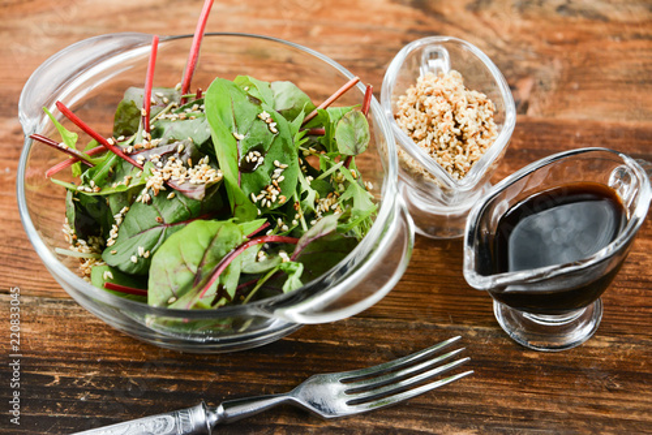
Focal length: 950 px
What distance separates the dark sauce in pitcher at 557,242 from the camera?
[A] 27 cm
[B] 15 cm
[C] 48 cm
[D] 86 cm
C
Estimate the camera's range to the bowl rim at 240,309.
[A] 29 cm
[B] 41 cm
B
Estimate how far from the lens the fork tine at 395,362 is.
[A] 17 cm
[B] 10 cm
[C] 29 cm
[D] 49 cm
D
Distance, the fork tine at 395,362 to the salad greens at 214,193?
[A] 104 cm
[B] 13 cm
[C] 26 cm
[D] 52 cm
B
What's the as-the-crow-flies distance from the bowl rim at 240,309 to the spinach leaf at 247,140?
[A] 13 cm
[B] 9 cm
B
